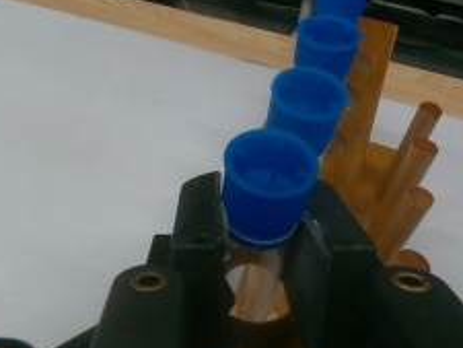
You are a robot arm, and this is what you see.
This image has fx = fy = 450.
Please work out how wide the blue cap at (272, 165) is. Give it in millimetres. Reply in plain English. 15 mm or so.
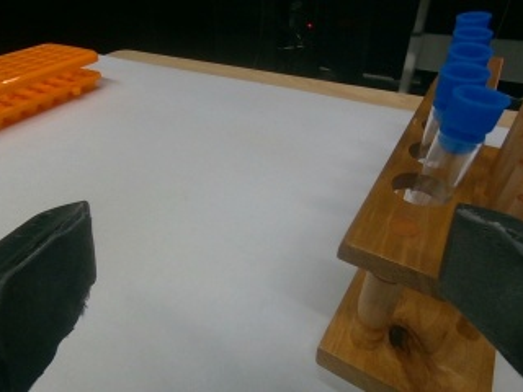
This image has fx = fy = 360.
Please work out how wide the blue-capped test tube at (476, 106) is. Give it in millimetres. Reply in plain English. 14 mm or so.
